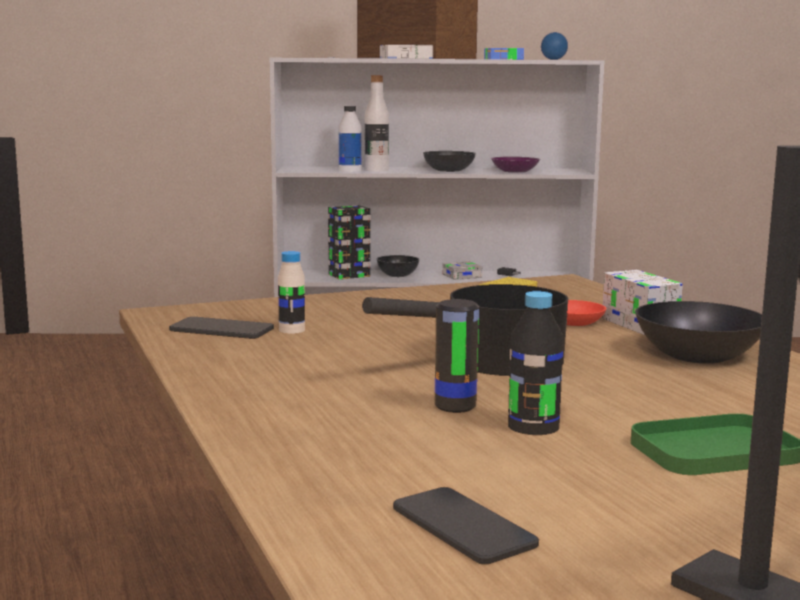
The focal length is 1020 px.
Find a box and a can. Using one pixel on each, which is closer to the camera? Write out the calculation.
Box: at (634, 295), depth: about 165.3 cm
Can: at (456, 355), depth: about 124.3 cm
Comparison: 124.3 < 165.3
Answer: can
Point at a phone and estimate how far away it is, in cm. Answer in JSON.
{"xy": [222, 327], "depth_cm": 163.1}
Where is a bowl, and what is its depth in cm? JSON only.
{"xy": [699, 319], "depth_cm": 159.4}
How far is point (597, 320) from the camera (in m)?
1.731
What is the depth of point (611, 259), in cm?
412.4
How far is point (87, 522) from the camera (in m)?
2.453
